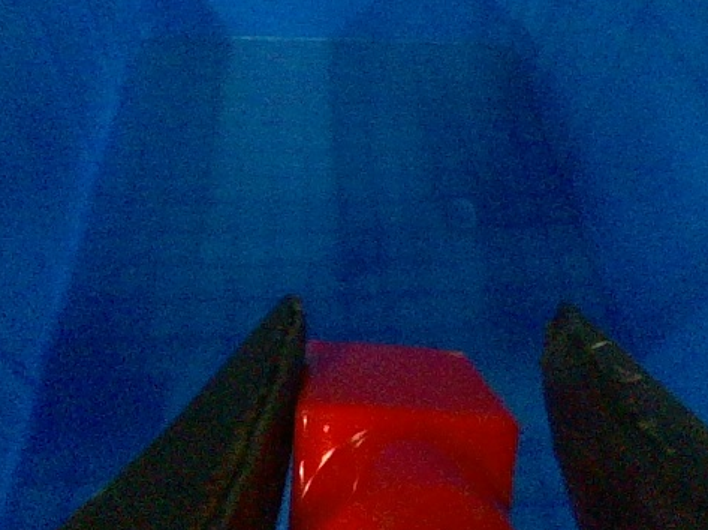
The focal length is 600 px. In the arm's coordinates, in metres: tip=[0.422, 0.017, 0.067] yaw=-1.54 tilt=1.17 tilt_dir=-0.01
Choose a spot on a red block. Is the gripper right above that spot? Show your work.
Red block: pixel (394, 440)
Spot straight below the gripper: (418, 329)
Offset right in the picture ~ -0.007 m
Offset up in the picture ~ -0.021 m
Picture right, in the arm's axes = (cos(yaw), sin(yaw)) = (cos(-1.54), sin(-1.54)) = (0.031, -1.000)
Picture up, in the arm's axes = (-sin(yaw), cos(yaw)) = (1.000, 0.031)
Move = offset right * picture right + offset up * picture up = -0.007 * (0.031, -1.000) + (-0.021) * (1.000, 0.031) = (-0.021, 0.006) m
Goal = tip + move = (0.422, 0.017) + (-0.021, 0.006) = (0.401, 0.023) m
Distance to move = sqrt((-0.021)**2 + 0.006**2) = 0.022 m
Lined up (within 0.02 m)? 0.022 >= 0.02, so no
